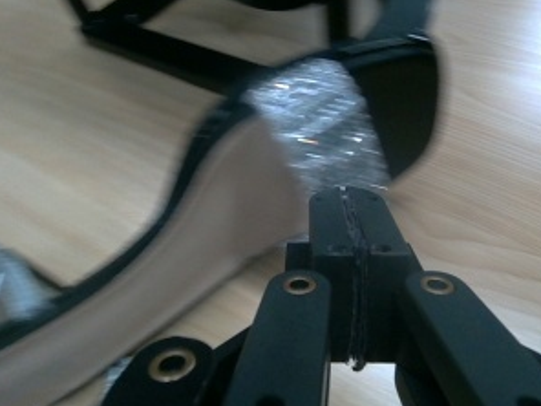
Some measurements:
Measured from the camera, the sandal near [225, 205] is 0.163 meters away.
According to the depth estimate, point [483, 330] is 0.057 meters from the camera.
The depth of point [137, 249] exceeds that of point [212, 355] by 0.096 meters.
